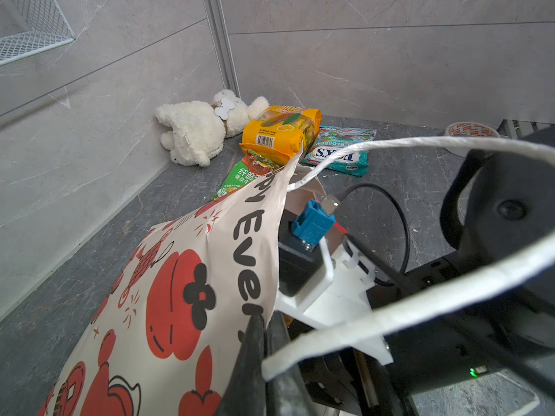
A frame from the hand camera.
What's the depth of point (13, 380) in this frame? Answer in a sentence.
I'd estimate 0.305 m.
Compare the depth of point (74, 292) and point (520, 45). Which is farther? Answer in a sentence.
That's point (520, 45).
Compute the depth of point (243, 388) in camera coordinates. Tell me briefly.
0.064 m or so.
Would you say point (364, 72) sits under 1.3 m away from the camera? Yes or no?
Yes.
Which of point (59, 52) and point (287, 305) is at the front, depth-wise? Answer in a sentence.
Point (287, 305) is closer.
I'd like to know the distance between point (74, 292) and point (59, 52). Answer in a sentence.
That's roughly 0.376 m.
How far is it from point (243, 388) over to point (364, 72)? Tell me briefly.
Looks like 0.687 m.
